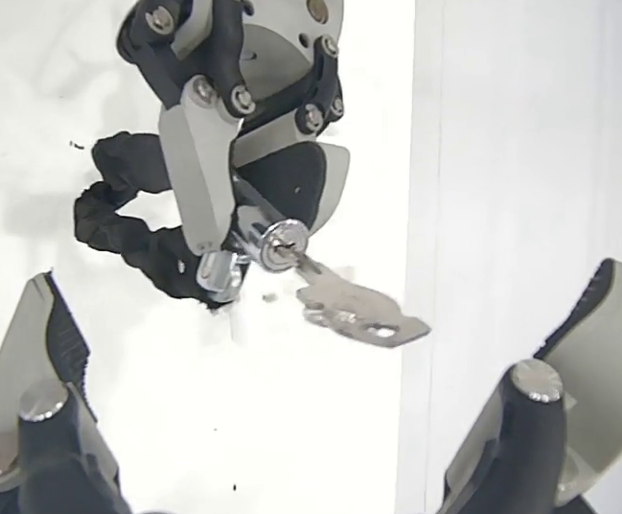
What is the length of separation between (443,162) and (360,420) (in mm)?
1111

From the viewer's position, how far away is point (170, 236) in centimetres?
18.5

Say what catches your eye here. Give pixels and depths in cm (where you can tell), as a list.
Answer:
- cylinder (281, 245): 15.2 cm
- key (358, 310)

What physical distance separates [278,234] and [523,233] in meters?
1.790

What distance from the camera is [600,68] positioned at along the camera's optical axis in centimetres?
197.7

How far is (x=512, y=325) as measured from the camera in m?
1.723

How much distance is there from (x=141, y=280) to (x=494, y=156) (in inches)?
58.86

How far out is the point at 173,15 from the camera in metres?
0.142

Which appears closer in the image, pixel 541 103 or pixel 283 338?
pixel 283 338

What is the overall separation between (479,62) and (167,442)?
1.581 m

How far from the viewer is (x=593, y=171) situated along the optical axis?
1975 millimetres

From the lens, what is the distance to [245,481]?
515 millimetres

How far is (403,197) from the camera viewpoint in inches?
22.25

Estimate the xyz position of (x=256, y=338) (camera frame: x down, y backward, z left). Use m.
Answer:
(0.084, -0.469, 0.058)

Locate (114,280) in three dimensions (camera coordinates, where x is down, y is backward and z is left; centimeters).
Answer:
(2.3, -42.4, 18.6)

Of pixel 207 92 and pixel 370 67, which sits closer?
pixel 207 92

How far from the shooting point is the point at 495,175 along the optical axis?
1638 mm

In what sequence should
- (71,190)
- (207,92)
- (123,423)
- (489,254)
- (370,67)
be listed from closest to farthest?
1. (207,92)
2. (71,190)
3. (123,423)
4. (370,67)
5. (489,254)
